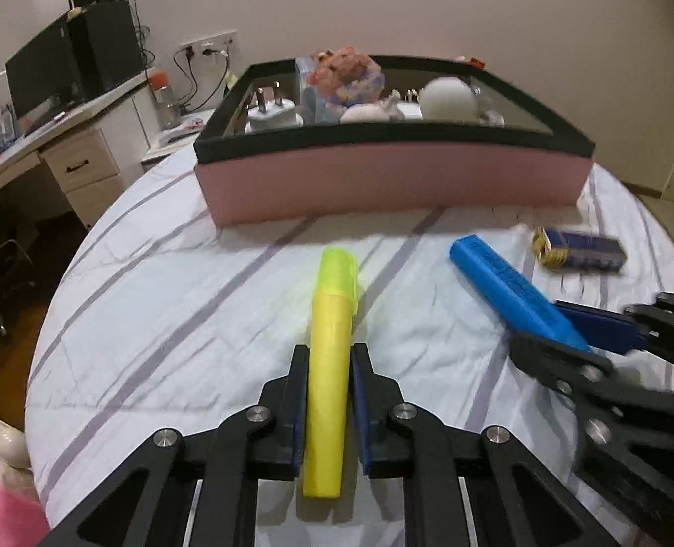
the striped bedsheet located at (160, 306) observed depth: 13.9 centimetres.
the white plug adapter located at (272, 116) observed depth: 16.1 centimetres.
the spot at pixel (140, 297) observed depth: 14.3 centimetres.
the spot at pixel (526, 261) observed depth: 15.4 centimetres.
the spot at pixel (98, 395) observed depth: 10.4 centimetres.
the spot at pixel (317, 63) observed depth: 20.1 centimetres.
